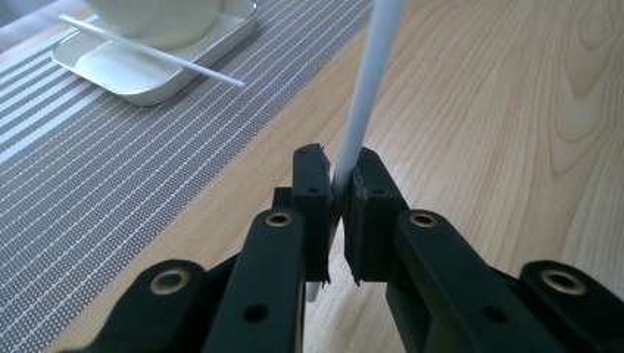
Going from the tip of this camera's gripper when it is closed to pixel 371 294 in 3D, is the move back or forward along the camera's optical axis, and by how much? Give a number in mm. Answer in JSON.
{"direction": "forward", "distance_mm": 35}

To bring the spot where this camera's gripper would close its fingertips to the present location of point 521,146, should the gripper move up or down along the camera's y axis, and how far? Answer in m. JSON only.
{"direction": "up", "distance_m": 0.020}

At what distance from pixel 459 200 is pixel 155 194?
0.581 ft

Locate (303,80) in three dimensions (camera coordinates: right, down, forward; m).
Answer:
(-0.006, -0.074, 0.245)

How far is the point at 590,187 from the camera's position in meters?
0.163

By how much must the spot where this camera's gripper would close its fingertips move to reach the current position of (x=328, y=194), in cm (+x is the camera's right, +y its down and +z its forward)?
(-0.6, 0.3, -3.0)

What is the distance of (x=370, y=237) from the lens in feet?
0.267

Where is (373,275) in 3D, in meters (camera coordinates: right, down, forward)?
(0.016, 0.027, 0.086)

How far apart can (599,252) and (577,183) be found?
39mm

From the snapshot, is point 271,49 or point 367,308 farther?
point 271,49

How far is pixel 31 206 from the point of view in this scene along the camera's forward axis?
203 millimetres

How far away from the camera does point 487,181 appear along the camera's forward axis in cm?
17.3

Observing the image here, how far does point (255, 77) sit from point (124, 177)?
0.121 m

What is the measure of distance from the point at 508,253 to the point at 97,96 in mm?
314

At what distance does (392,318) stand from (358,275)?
0.221 ft

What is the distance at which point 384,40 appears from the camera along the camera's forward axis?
0.068 metres

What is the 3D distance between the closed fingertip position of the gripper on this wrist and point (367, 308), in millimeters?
67

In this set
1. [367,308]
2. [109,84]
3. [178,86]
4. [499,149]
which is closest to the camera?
[367,308]

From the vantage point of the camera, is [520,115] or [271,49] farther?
[271,49]

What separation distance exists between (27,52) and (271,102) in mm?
294

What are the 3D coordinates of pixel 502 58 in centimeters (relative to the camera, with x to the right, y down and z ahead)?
(13.9, -8.7, 23.2)

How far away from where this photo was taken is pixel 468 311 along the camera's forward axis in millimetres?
50

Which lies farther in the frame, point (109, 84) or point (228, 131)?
point (109, 84)

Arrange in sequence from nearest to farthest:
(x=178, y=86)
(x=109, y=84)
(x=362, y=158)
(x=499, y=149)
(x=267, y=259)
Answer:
(x=267, y=259)
(x=362, y=158)
(x=499, y=149)
(x=178, y=86)
(x=109, y=84)

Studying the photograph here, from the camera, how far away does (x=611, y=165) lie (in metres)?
0.169

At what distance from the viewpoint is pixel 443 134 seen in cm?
19.6

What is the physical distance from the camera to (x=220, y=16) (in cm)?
31.3
